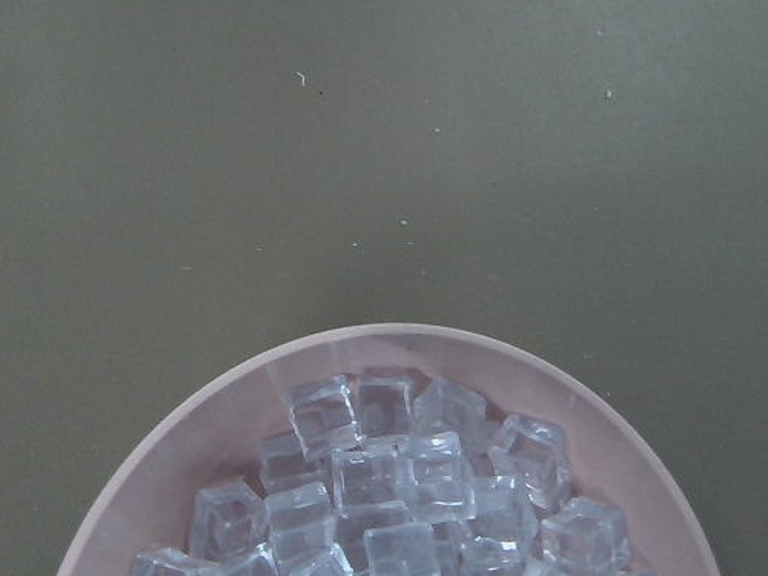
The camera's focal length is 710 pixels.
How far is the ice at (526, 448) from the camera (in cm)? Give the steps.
Real size ≈ 3.1 cm
Edges: (500, 427), (569, 484)
Size in the image = √((569 − 500)² + (484 − 427)²) = 89 px
Depth = focal length × real size ÷ size in the image = 710 × 3.1 ÷ 89 = 24.7 cm
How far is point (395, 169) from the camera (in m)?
0.338
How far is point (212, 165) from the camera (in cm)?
32.5
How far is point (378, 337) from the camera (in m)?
0.224
